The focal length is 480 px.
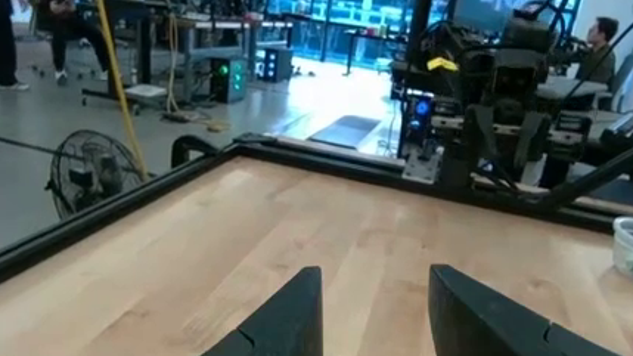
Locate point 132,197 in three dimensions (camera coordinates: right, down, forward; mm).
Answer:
(-218, 23, 570)

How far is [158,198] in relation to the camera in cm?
61.1

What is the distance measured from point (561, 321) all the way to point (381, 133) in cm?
377.3

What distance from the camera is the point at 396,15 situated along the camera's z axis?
4734 mm

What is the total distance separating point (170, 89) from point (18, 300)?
15.054ft

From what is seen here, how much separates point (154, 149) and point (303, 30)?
2.284 m

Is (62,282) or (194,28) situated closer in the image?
(62,282)

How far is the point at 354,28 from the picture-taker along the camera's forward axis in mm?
4850

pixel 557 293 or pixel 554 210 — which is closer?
pixel 557 293

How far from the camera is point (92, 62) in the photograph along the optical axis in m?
5.177

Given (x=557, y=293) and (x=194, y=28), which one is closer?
(x=557, y=293)

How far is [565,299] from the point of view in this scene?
1.612 ft

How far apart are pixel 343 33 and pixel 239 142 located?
14.283 ft

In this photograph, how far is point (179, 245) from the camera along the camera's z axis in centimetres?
50.2

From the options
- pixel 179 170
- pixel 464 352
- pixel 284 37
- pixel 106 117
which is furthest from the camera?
pixel 284 37

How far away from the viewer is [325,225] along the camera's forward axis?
0.596 metres

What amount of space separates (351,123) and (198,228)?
3.924 m

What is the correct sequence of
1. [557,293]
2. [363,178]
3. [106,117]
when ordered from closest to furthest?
[557,293] < [363,178] < [106,117]

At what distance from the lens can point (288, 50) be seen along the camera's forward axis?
5042 millimetres

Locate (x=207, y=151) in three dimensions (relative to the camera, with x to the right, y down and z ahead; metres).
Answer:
(-0.171, -0.041, 0.757)

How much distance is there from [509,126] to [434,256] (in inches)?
6.91

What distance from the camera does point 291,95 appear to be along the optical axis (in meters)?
5.048

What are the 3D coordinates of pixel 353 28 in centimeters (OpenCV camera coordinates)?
(37.5, -149.8, 486.0)
